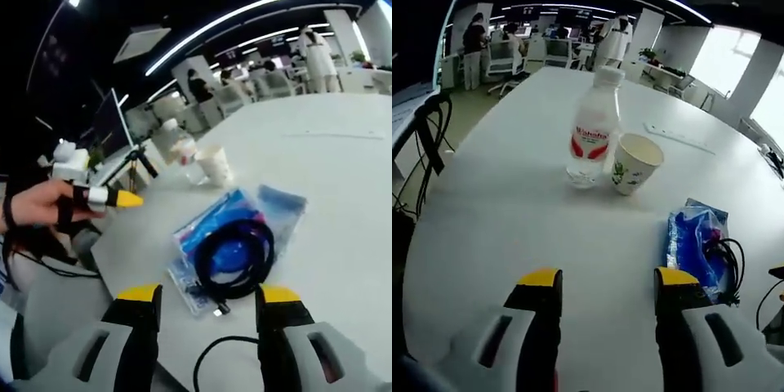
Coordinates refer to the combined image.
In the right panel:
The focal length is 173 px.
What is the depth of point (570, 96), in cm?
47.7
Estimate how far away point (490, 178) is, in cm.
22.7
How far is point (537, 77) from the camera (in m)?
0.570
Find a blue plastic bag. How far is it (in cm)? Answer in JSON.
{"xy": [696, 243], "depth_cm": 21.7}
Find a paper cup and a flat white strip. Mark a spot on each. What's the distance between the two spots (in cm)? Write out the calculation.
Paper cup: at (633, 163), depth: about 22.1 cm
Flat white strip: at (679, 139), depth: about 48.5 cm
Gap in the image plane: about 22.7 cm
Depth gap = 48.5 - 22.1 = 26.4 cm
Straight-line distance = sqrt(gap in the image plane^2 + depth gap^2) = sqrt(22.7^2 + 26.4^2) = 34.8 cm
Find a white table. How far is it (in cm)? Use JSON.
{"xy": [522, 212], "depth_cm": 21.2}
